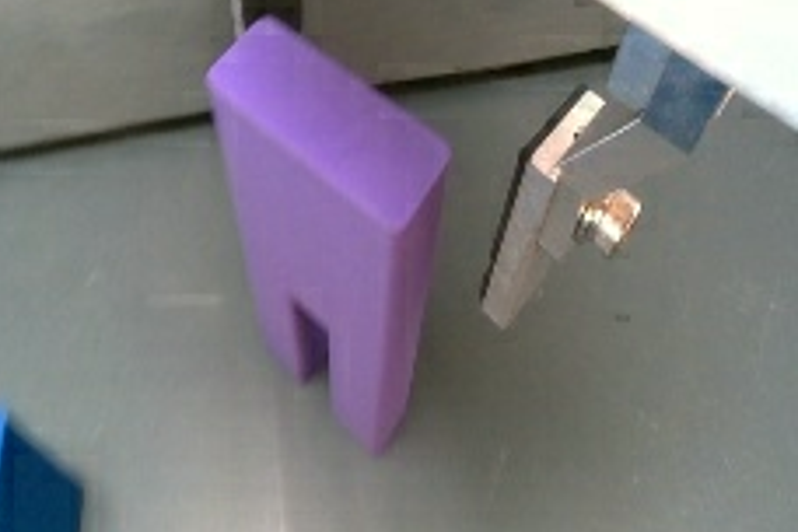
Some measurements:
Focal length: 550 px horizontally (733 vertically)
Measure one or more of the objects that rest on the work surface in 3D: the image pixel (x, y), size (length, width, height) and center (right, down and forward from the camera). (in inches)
1. purple block: [337, 190]; [2.1, 0.9, 3.9]; [-0.7, 0.2, 6.1] in

